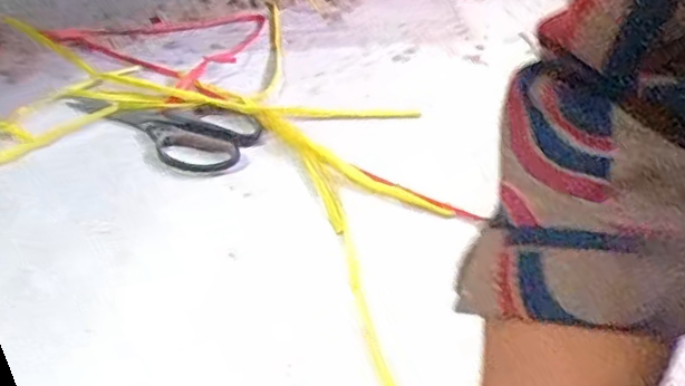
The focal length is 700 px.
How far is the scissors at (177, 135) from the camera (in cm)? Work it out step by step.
Edge pixels: (66, 104), (259, 124)
Real span across the line of sight ≈ 17.3 cm
Span in pixels = √((259 - 66)² + (124 - 104)²) = 194 px
Distance from the camera = focal length × real span / span in pixels = 700 × 17.3 / 194 = 62.4 cm
